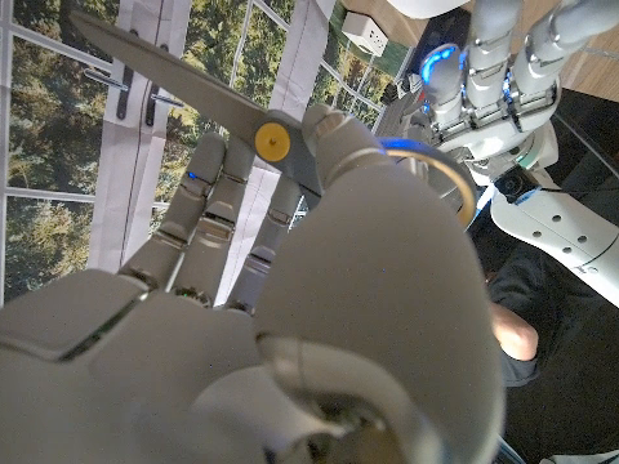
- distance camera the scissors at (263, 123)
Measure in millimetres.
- 119 mm.
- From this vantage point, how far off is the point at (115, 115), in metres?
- 0.443 m.
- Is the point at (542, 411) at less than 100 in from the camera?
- Yes.
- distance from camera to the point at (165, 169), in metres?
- 0.534 m.
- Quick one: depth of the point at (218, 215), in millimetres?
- 114 mm.
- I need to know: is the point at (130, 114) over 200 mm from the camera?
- Yes.
